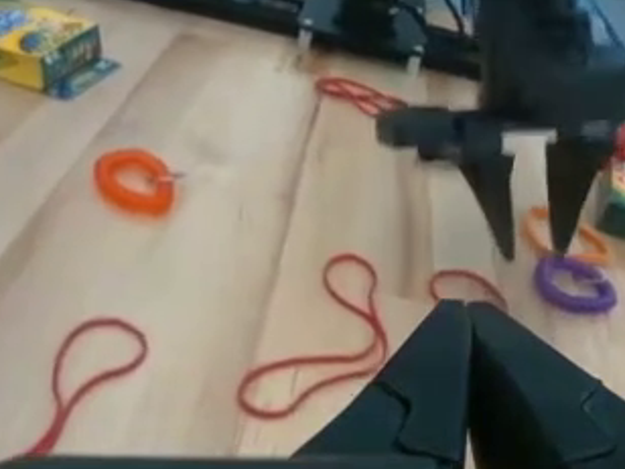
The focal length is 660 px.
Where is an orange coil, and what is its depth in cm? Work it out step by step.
Location: (130, 159)
Edges: (94, 172), (175, 188)
Size in pixels = √((175 − 94)² + (188 − 172)²) = 83 px
True size ≈ 4.9 cm
Distance from the camera = focal length × true size ÷ size in pixels = 660 × 4.9 ÷ 83 = 39.0 cm
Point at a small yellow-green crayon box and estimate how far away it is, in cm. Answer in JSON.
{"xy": [15, 39], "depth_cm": 46.3}
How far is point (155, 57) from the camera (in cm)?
54.1
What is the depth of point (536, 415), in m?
0.067
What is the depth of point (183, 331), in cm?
32.6
